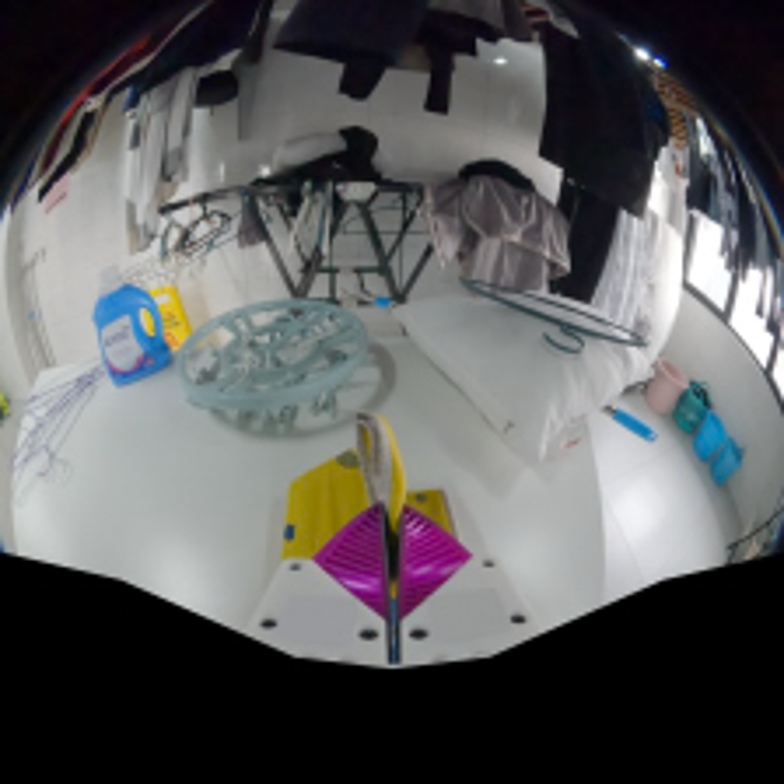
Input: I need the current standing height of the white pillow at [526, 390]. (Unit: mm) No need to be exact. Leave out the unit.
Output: 140
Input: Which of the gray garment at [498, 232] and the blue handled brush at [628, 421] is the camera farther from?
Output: gray garment
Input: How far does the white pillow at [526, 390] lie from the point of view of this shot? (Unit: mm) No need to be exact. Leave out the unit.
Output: 349
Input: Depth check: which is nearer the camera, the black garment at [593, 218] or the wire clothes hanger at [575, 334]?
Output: wire clothes hanger
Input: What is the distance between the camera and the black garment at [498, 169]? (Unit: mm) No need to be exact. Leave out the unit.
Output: 932
